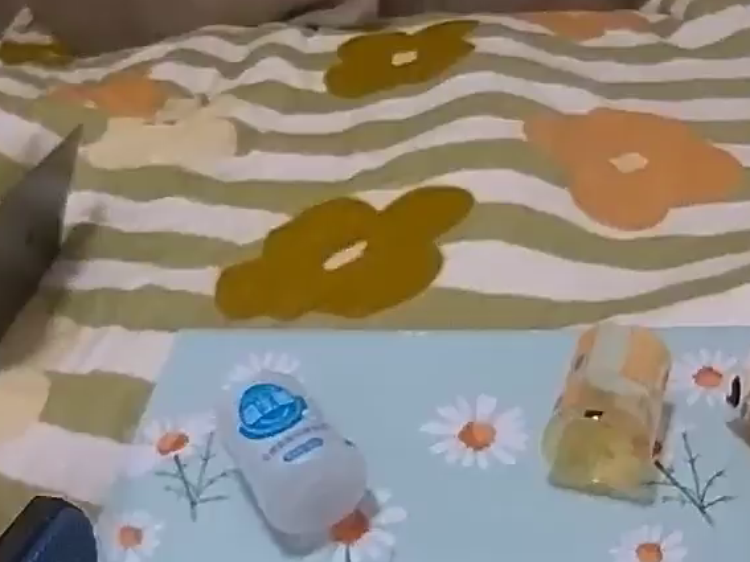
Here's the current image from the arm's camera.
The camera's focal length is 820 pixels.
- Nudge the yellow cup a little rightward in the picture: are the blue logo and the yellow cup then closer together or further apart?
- Further apart
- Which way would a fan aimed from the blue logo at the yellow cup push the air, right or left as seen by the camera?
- Right
